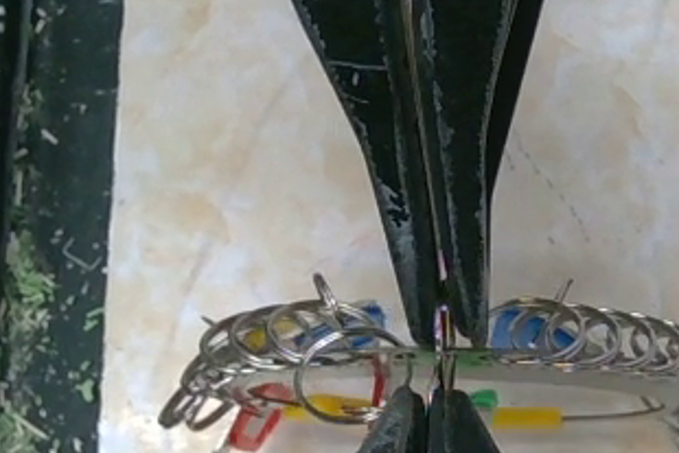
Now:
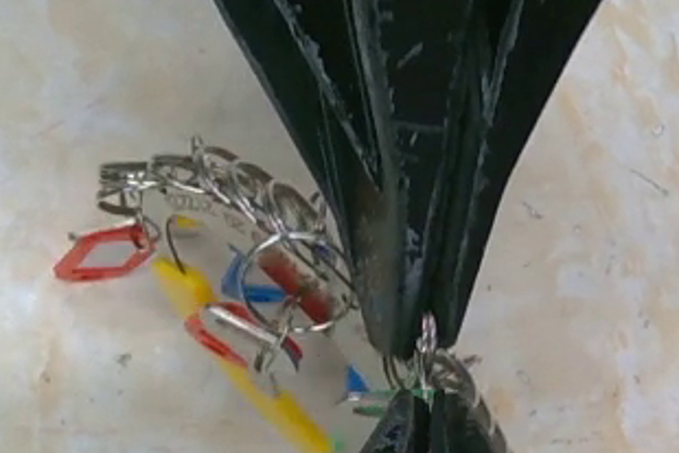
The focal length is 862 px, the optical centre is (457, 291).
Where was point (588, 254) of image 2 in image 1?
out of view
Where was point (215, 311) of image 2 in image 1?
hidden
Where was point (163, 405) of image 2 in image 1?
out of view
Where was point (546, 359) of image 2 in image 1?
out of view
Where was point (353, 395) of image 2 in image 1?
out of view
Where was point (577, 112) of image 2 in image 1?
out of view
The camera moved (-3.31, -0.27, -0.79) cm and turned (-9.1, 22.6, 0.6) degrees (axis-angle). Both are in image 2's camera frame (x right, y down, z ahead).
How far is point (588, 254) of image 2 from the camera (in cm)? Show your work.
Same point in image 1: out of view, so can't triangulate
Depth by eye ≈ 32.4 cm
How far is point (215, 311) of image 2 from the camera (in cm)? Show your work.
Same point in image 1: hidden, so can't triangulate
Depth by eye ≈ 26.3 cm
